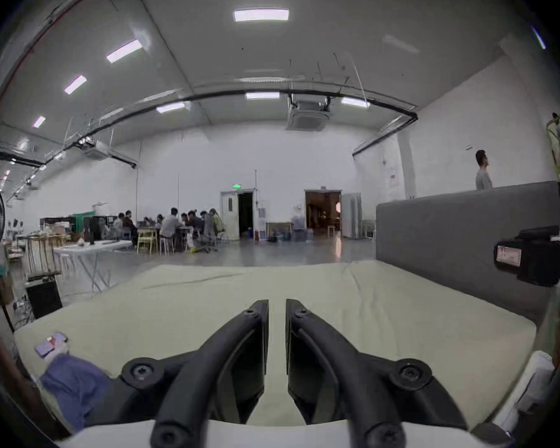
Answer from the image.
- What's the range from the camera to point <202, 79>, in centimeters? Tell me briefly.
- The camera sees point <202, 79> at a depth of 393.0 cm.
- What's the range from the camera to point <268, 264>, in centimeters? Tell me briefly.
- The camera sees point <268, 264> at a depth of 356.4 cm.
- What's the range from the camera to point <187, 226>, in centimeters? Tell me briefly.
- The camera sees point <187, 226> at a depth of 463.4 cm.
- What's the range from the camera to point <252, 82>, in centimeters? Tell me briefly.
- The camera sees point <252, 82> at a depth of 443.0 cm.
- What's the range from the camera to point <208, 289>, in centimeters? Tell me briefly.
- The camera sees point <208, 289> at a depth of 91.5 cm.
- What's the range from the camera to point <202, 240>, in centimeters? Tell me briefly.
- The camera sees point <202, 240> at a depth of 468.7 cm.
